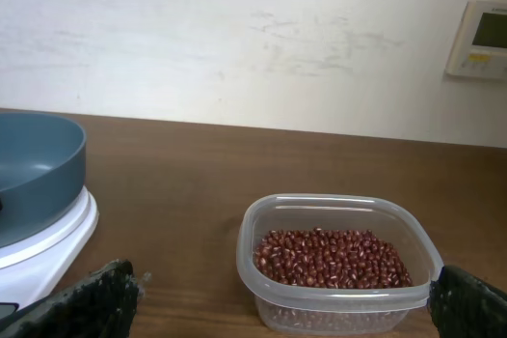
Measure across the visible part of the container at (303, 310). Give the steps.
True span ≈ 15.7 cm
Edges: (237, 264), (441, 264)
Apparent span = 441 − 237 = 204 px
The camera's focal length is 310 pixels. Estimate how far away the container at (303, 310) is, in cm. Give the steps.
Depth = focal length × true span ÷ apparent span = 310 × 15.7 ÷ 204 = 23.9 cm
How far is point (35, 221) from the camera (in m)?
0.25
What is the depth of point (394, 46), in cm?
56.0
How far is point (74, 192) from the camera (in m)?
0.28
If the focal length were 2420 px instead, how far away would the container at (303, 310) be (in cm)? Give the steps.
Depth = focal length × true span ÷ apparent span = 2420 × 15.7 ÷ 204 = 186.2 cm
